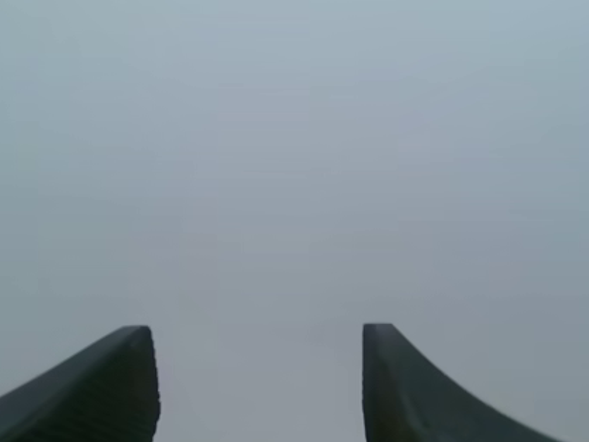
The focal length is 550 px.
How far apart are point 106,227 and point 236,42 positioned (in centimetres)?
13.3

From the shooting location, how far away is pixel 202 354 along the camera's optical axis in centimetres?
35.0

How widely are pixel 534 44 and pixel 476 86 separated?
0.122ft

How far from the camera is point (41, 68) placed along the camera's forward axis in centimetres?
30.6

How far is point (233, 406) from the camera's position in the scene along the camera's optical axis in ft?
1.183

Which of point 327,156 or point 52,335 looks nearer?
point 327,156

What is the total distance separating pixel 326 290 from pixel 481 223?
0.096 meters

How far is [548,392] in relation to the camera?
327 millimetres

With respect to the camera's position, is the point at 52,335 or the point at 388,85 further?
the point at 52,335

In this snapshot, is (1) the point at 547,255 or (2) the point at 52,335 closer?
(1) the point at 547,255

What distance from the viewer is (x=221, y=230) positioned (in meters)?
0.321

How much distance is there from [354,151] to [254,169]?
5.6cm

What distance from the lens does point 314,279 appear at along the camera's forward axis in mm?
322

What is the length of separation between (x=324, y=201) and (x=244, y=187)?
0.150 ft

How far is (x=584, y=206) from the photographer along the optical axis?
29.1 centimetres

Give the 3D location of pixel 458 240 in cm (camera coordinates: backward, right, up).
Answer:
(-30.2, 9.1, -1.1)

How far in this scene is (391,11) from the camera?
0.941 feet

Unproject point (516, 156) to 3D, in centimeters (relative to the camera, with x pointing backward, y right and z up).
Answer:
(-29.2, 12.1, 3.5)

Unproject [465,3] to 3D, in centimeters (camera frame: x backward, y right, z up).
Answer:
(-28.3, 9.1, 11.6)

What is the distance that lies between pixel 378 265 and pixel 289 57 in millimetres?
125

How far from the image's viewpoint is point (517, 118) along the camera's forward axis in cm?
29.0
